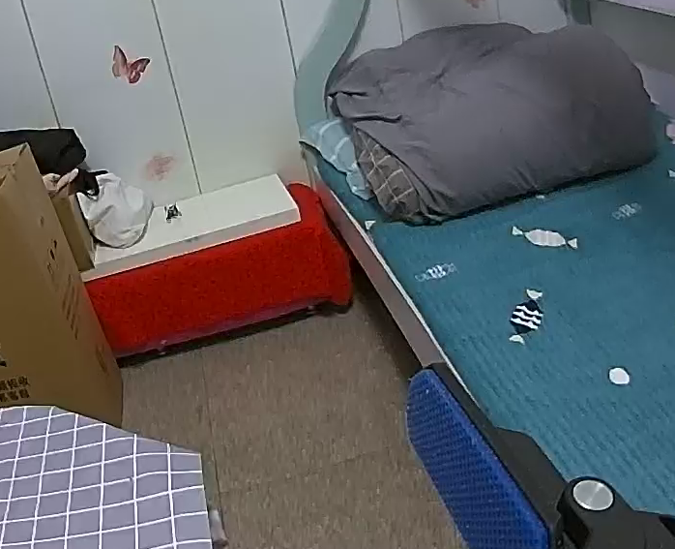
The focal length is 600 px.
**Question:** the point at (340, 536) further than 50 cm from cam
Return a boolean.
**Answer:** true

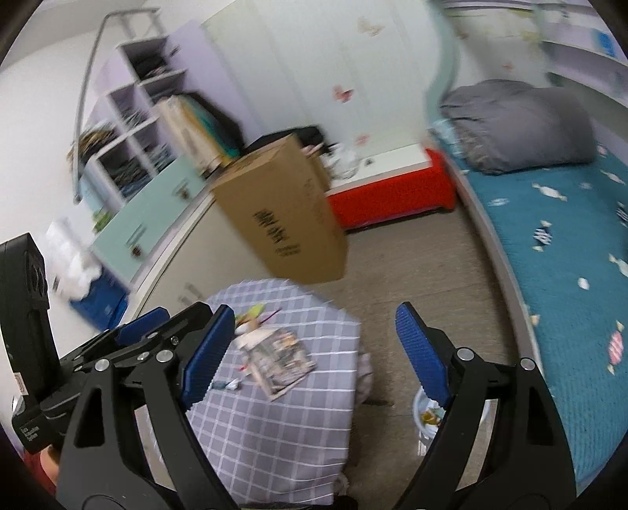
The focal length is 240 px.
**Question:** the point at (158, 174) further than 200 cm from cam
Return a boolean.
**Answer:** false

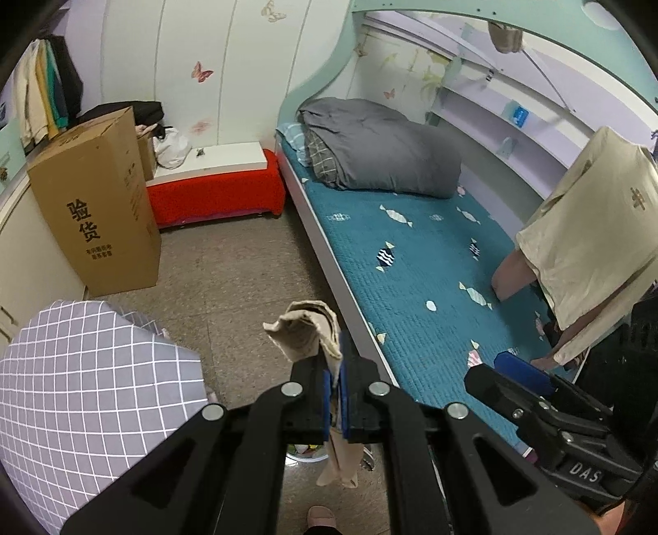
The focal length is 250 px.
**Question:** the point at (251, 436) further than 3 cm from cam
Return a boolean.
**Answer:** true

